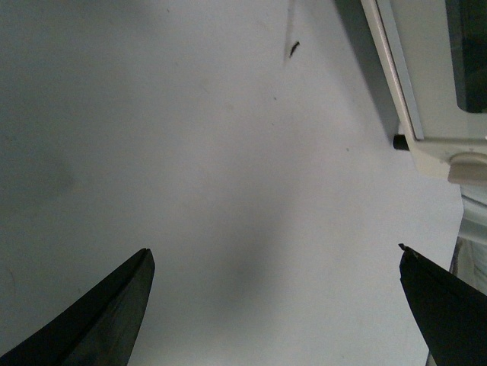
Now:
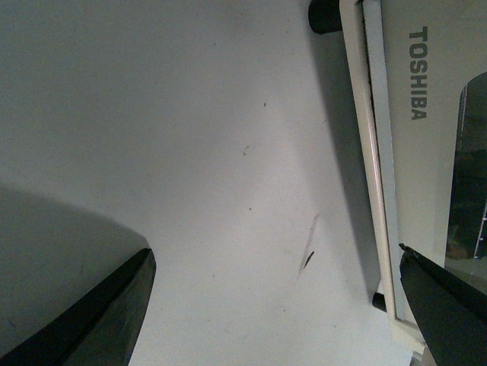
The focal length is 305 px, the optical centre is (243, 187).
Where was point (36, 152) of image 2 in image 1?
out of view
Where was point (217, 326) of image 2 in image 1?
[191, 77]
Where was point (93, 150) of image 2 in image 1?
out of view
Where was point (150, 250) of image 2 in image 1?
on the gripper
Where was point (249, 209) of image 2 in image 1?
out of view
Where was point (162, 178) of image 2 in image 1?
out of view
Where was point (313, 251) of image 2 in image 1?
[297, 40]
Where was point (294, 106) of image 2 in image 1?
out of view
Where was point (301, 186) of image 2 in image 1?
out of view
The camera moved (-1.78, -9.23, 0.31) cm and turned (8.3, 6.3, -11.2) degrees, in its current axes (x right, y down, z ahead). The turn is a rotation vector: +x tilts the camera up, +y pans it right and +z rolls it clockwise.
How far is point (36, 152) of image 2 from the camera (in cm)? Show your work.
In image 1: out of view, so can't triangulate
Estimated depth ~ 6.9 cm
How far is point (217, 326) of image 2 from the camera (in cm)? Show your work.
In image 1: (191, 77)
Lens distortion: small
With the camera's turn undone = (191, 77) rotated by (-8.3, -6.3, 11.2) degrees = (177, 112)
Shift in y = 112 - 326 = -214 px
Pixels from centre = 112 - 187 = -75 px
Depth = (focal length * move down - pixels from centre * move ahead) / shift = (305 * (-9.23) - (-75) * 0.31) / (-214) = (-2815.15 - (-23.25)) / (-214) = -2791.9 / (-214) = 13.0 cm
